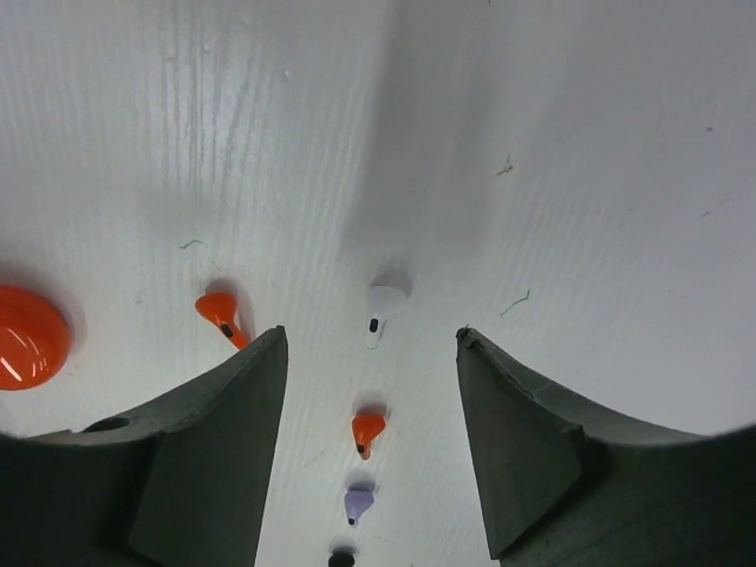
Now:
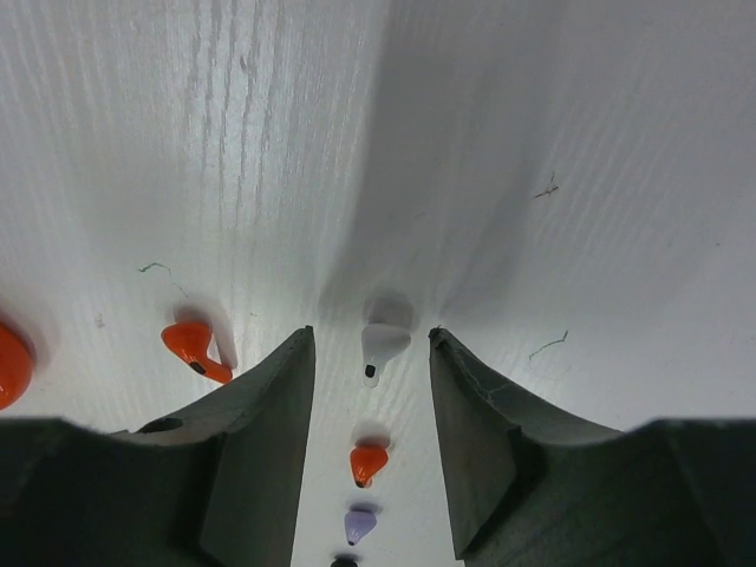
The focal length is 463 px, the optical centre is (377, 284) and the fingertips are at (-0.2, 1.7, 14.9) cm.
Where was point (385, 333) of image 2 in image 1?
[384, 294]
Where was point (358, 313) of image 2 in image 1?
[362, 279]
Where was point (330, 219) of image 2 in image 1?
[342, 197]
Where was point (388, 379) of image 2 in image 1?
[386, 343]
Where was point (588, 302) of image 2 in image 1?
[543, 263]
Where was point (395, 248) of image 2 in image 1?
[392, 220]
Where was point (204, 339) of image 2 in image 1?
[232, 307]
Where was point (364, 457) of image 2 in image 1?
[364, 424]
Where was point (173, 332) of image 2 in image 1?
[205, 302]
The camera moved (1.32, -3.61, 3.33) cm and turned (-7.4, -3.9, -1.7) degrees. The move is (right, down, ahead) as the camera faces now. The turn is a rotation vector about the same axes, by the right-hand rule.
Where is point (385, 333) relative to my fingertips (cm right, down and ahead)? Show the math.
Match in image 1: (384, 294)
Lens distortion: small
Without the rotation = (384, 294) rotated by (7.4, 3.9, 1.7) degrees = (416, 235)
Disparity in y = 235 - 333 = -98 px
Pixels from centre = 235 - 284 = -49 px
Depth = (focal length × move down - pixels from centre × move ahead) / disparity = (463 × (-3.61) - (-49) × 3.33) / (-98) = (-1671.43 - (-163.17)) / (-98) = -1508.26 / (-98) = 15.4 cm
Right of the camera = (x - centre x) × depth / focal length = (385 - 377) × 15.4 / 463 = 0.3 cm
Down from the camera = (y - centre y) × depth / focal length = (333 - 284) × 15.4 / 463 = 1.6 cm
Offset = (right, down, depth) - fingertips = (0.3, 1.6, 15.4) - (-0.2, 1.7, 14.9) = (0.5, -0.1, 0.5) cm
Between the fingers? yes
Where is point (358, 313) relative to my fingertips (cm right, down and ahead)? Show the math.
Match in image 1: (362, 279)
Lens distortion: small
Without the rotation = (362, 279) rotated by (7.4, 3.9, 1.7) degrees = (395, 219)
Disparity in y = 219 - 313 = -94 px
Pixels from centre = 219 - 284 = -65 px
Depth = (focal length × move down - pixels from centre × move ahead) / disparity = (463 × (-3.61) - (-65) × 3.33) / (-94) = (-1671.43 - (-216.45)) / (-94) = -1454.98 / (-94) = 15.5 cm
Right of the camera = (x - centre x) × depth / focal length = (358 - 377) × 15.5 / 463 = -0.6 cm
Down from the camera = (y - centre y) × depth / focal length = (313 - 284) × 15.5 / 463 = 1.0 cm
Offset = (right, down, depth) - fingertips = (-0.6, 1.0, 15.5) - (-0.2, 1.7, 14.9) = (-0.4, -0.7, 0.6) cm
Between the fingers? maybe
